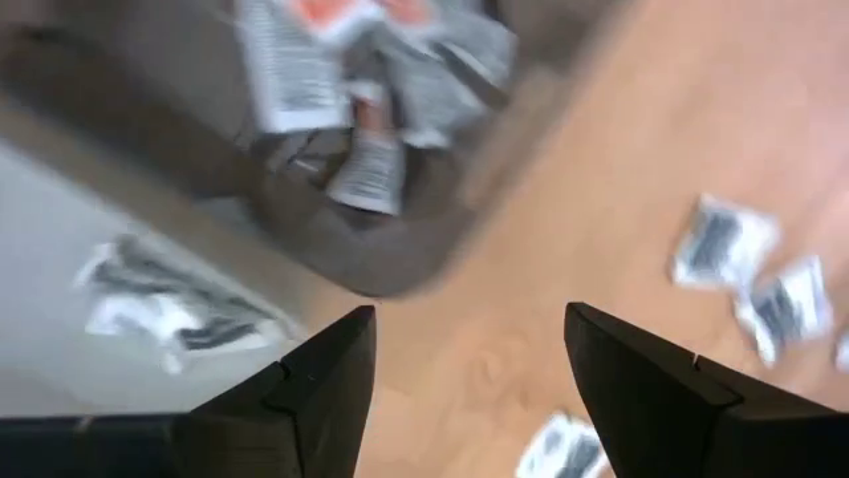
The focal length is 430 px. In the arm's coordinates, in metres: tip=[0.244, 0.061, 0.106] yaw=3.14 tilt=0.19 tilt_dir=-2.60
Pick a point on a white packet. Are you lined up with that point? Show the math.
White packet: pixel (785, 312)
Going straight down, the gripper lands at: (412, 228)
Error right in the image ≈ 0.227 m
Error up in the image ≈ -0.062 m
Image right, in the arm's axes = (cos(yaw), sin(yaw)) = (cos(3.14), sin(3.14)) = (-1.000, 0.002)
Image up, in the arm's axes = (-sin(yaw), cos(yaw)) = (-0.002, -1.000)
Move = error right × image right + error up × image up = 0.227 × (-1.000, 0.002) + (-0.062) × (-0.002, -1.000) = (-0.227, 0.062) m
Goal = tip + move = (0.244, 0.061) + (-0.227, 0.062) = (0.017, 0.123) m
Length of the move = √((-0.227)² + 0.062²) = 0.235 m
Lined up (within 0.02 m)? 0.235 ≥ 0.02, so no
